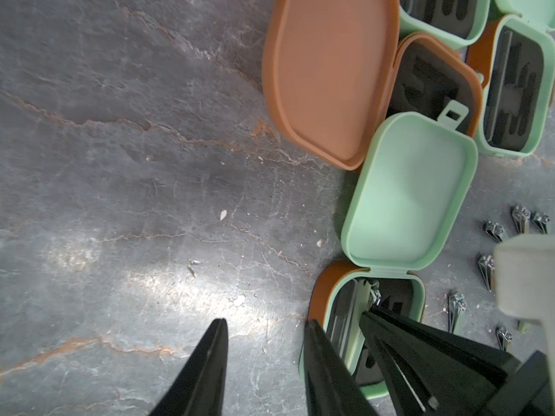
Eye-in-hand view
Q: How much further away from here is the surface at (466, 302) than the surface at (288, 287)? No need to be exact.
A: ~4 inches
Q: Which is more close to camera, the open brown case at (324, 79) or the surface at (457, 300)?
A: The open brown case at (324, 79)
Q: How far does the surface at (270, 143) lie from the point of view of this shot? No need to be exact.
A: ~6 inches
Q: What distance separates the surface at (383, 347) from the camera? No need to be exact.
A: ~7 inches
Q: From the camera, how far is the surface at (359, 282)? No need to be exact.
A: ~8 inches
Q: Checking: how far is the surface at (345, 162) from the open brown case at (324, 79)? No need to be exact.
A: ~2 inches
